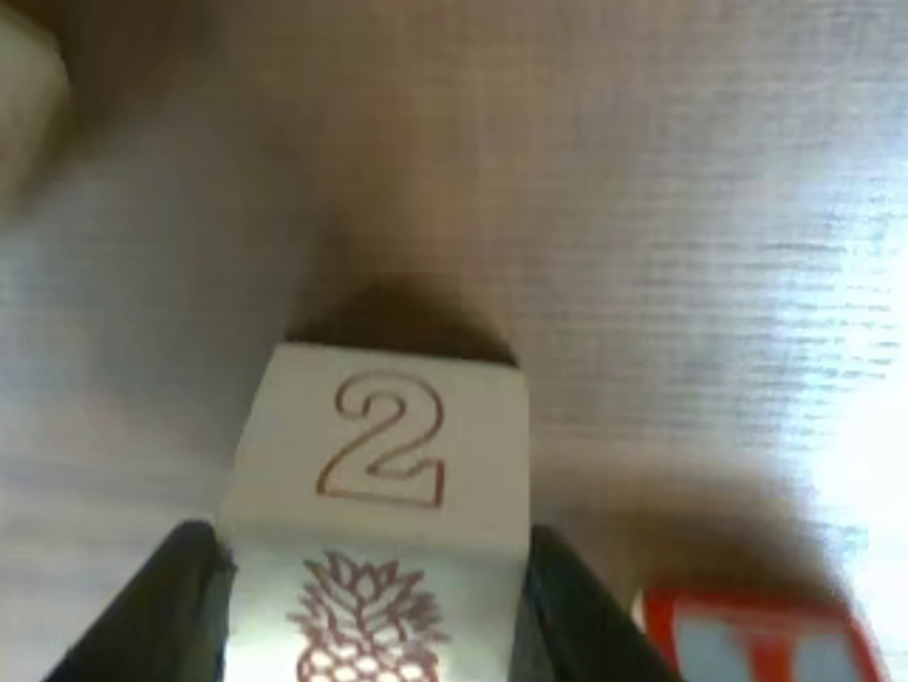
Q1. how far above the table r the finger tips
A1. about 1.0 inches

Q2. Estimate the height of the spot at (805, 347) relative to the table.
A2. about 0.0 inches

